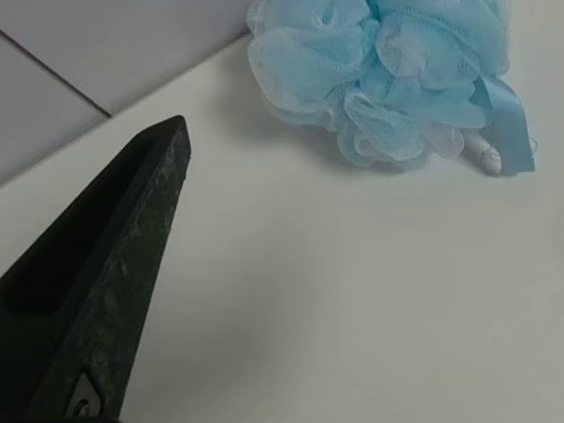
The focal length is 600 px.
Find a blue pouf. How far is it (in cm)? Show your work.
Pixel: (383, 33)
Edge pixels: (253, 74), (507, 25)
Size in pixels = √((507 − 253)² + (74 − 25)²) = 259 px
True size ≈ 12.8 cm
Depth = focal length × true size ÷ size in pixels = 600 × 12.8 ÷ 259 = 29.7 cm
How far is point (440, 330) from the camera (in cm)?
33.4
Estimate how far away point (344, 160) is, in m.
0.376
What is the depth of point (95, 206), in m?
0.094
